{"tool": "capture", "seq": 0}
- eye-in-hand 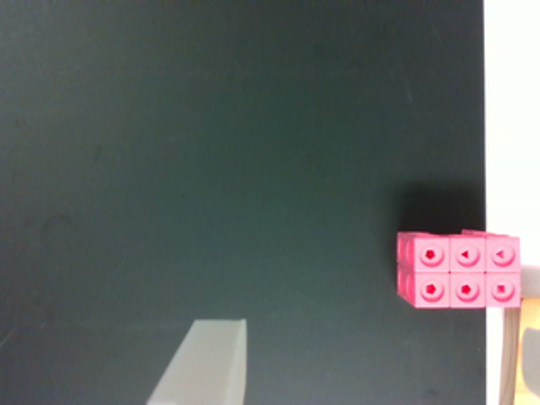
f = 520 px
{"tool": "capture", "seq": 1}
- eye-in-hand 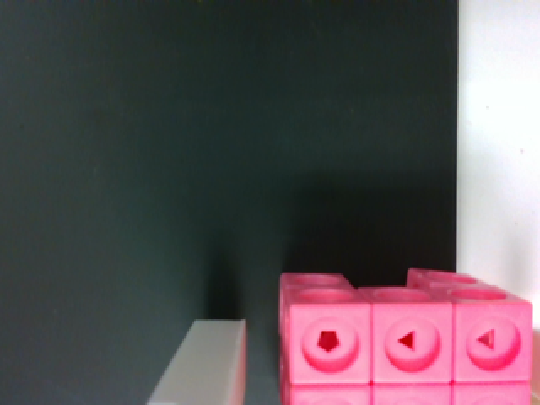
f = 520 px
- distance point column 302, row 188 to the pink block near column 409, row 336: 5.6 cm
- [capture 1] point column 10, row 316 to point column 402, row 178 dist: 12.8 cm
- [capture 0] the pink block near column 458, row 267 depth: 29.2 cm
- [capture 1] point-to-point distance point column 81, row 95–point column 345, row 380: 11.1 cm
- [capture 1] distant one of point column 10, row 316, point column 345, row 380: point column 10, row 316
